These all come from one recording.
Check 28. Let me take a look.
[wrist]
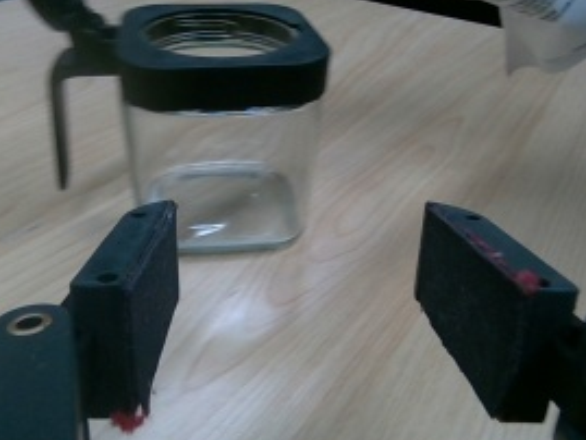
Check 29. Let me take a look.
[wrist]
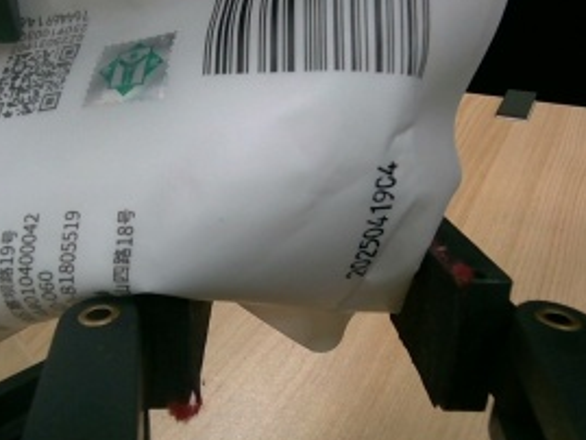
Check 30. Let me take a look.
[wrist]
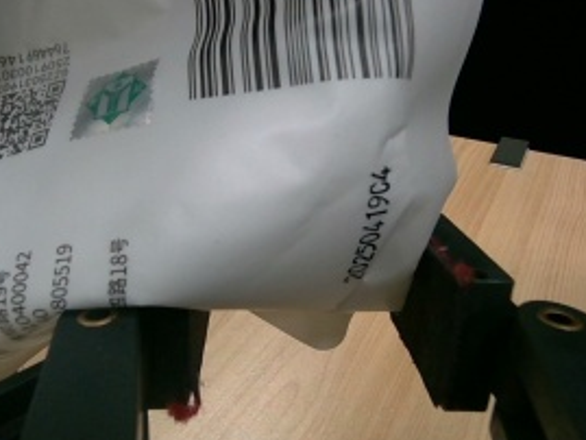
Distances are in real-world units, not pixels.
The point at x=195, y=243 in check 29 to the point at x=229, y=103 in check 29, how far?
Around 1.9cm.

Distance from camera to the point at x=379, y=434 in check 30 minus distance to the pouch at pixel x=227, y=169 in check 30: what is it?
Estimated 12.9cm.

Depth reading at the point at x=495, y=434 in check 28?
The camera is 14.8cm from the point at x=495, y=434 in check 28.

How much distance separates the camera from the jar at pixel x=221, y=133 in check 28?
16.1cm from the camera.

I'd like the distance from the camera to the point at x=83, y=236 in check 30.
About 6.6cm.

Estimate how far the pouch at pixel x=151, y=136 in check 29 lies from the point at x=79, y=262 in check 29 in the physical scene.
Best guess: 2.0cm.

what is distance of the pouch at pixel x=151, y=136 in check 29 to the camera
Roughly 6.4cm.

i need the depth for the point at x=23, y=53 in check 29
I'd estimate 6.8cm.

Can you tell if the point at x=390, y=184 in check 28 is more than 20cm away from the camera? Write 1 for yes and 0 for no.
1

